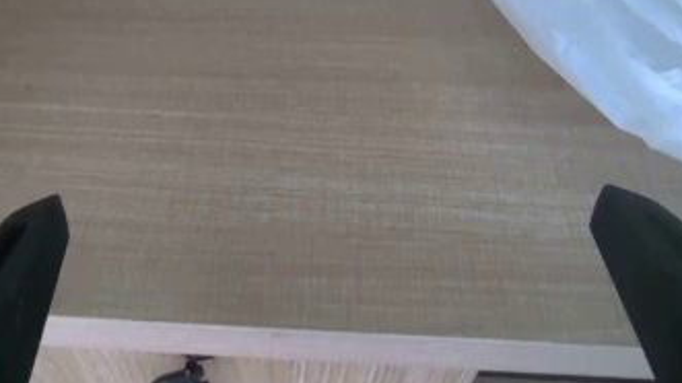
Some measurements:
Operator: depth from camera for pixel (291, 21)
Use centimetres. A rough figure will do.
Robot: Roughly 41 centimetres from the viewpoint.
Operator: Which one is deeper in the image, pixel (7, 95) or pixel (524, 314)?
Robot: That would be pixel (7, 95).
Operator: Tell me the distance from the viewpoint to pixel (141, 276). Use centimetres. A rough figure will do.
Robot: Looks like 29 centimetres.
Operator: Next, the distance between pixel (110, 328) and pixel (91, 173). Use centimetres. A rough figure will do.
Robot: The distance is about 8 centimetres.
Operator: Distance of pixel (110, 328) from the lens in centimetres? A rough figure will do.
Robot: Roughly 28 centimetres from the viewpoint.
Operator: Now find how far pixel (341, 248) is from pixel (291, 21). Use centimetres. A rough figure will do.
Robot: approx 16 centimetres
